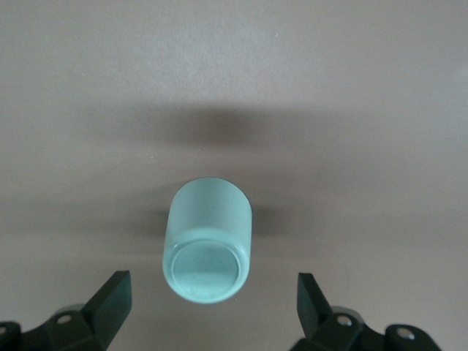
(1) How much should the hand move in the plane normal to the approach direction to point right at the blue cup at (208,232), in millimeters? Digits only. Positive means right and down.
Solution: -6, -24
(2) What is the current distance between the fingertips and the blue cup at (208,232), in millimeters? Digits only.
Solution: 29
